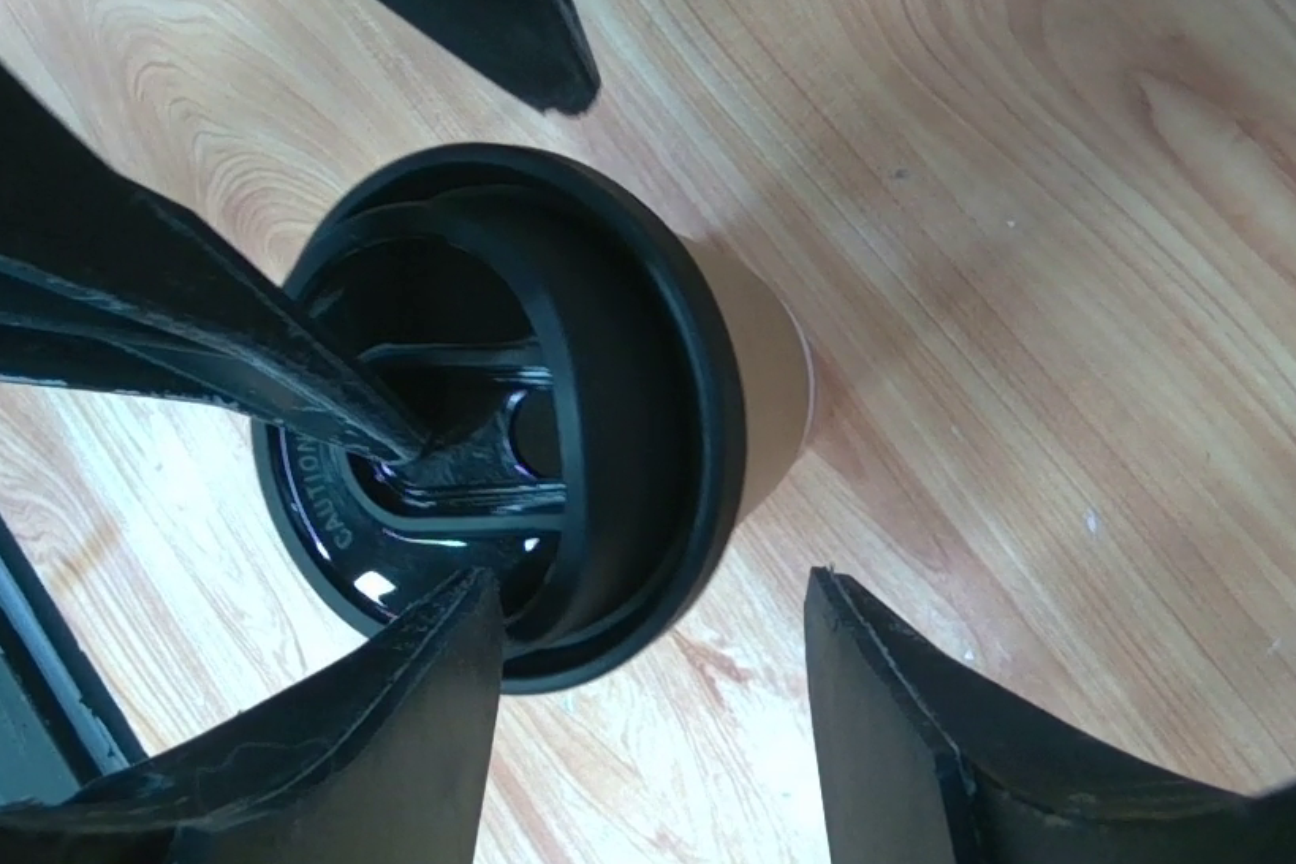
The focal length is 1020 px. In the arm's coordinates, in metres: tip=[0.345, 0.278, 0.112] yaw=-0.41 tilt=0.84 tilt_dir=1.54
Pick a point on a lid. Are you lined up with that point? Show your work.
Lid: at (640, 388)
Where the gripper would land if it went straight down: (663, 586)
Error right in the picture: about -0.001 m
Error up in the picture: about 0.030 m
Picture right, in the arm's axes = (cos(yaw), sin(yaw)) = (cos(-0.41), sin(-0.41)) = (0.917, -0.399)
Picture up, in the arm's axes = (-sin(yaw), cos(yaw)) = (0.399, 0.917)
Move = error right * picture right + error up * picture up = -0.001 * (0.917, -0.399) + 0.030 * (0.399, 0.917) = (0.011, 0.028) m
Goal = tip + move = (0.345, 0.278) + (0.011, 0.028) = (0.356, 0.306) m
Length of the move = sqrt(0.011^2 + 0.028^2) = 0.030 m
Lined up (within 0.02 m)? 0.030 >= 0.02, so no
